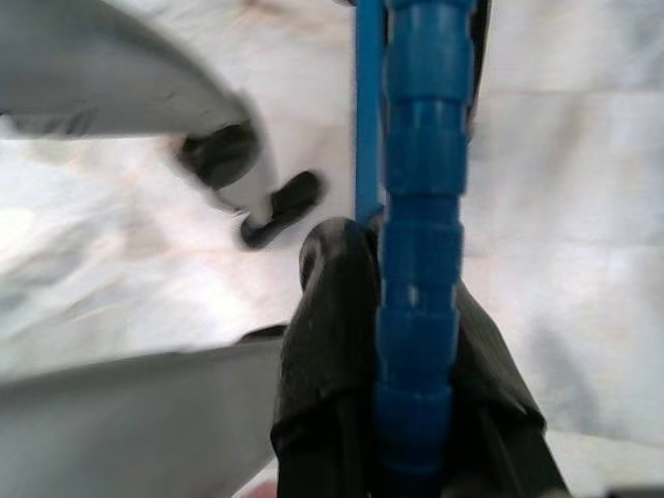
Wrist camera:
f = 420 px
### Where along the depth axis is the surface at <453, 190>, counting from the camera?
0.062 meters

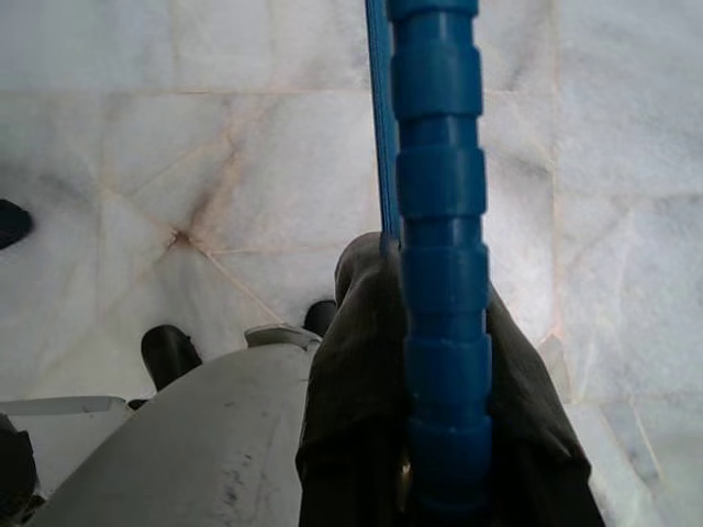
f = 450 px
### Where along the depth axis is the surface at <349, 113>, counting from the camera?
0.596 meters

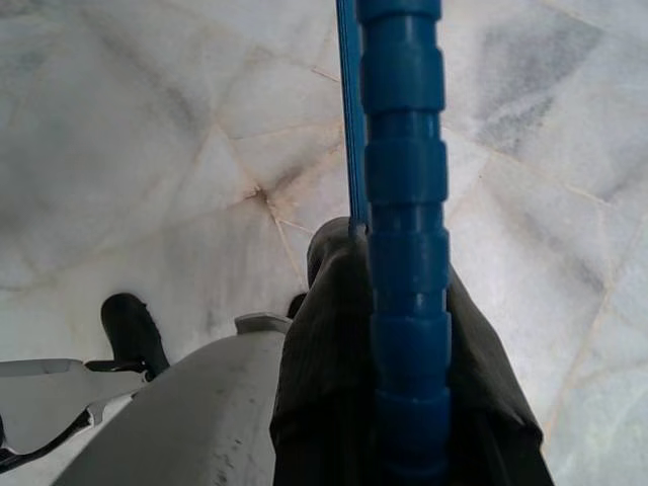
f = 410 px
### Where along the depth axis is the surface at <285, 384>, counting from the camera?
0.064 meters

